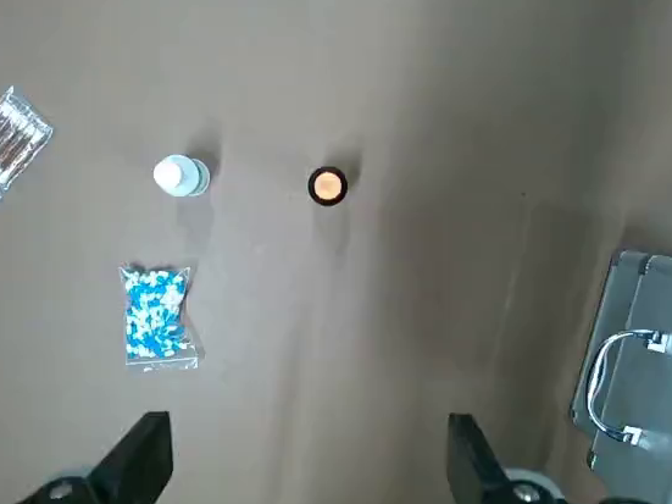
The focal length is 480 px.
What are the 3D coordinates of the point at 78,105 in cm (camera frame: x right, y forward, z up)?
(-31.4, 58.0, 17.8)

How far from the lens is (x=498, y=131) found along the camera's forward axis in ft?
1.961

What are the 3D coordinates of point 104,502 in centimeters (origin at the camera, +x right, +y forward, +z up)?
(-5.1, 10.2, -5.5)

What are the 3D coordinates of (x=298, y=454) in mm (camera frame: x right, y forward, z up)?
(-52, 644, -280)

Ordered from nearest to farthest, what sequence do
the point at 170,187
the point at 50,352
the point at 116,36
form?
the point at 170,187, the point at 116,36, the point at 50,352

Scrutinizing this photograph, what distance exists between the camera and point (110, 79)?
57.7cm

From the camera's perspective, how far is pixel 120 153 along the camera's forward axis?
0.589 meters

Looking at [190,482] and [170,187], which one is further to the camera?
[190,482]

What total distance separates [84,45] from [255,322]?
39.5cm

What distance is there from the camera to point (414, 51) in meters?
0.584

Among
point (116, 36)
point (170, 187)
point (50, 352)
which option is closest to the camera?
point (170, 187)

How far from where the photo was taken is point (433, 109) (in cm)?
59.2

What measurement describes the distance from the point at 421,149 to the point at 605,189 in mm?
247

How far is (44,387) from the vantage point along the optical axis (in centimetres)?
62.2

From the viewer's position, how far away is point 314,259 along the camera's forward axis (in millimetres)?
611

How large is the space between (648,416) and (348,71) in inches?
19.36

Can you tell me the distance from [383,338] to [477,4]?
0.432 m

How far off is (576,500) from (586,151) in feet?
1.615

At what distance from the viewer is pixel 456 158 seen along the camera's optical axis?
1.970ft

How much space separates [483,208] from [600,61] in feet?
0.751

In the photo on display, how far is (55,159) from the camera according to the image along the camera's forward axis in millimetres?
587
